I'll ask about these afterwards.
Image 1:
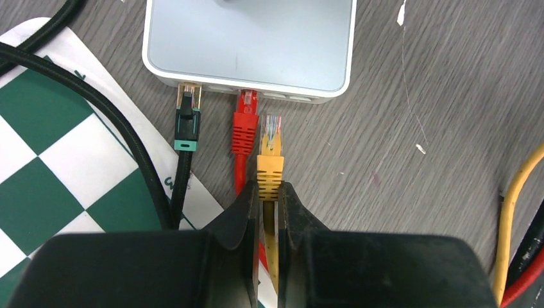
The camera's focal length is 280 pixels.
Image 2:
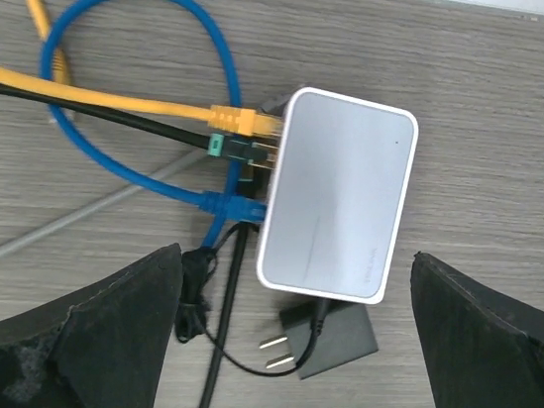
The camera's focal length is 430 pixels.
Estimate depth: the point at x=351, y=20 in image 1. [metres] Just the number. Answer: 0.142
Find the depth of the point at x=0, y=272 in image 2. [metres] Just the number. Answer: 0.250
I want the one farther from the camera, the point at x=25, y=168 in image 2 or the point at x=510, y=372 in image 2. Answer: point at x=25, y=168 in image 2
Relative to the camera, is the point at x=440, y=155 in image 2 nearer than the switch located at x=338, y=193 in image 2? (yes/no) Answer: no
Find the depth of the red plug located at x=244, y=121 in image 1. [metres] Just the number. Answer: 0.146
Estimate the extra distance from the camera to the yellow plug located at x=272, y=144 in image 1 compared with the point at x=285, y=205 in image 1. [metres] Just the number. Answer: 0.031
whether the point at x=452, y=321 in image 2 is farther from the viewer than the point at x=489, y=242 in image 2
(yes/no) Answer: no
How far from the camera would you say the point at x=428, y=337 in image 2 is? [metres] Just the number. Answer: 0.123
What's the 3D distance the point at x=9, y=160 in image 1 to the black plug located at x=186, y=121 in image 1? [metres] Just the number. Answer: 0.095
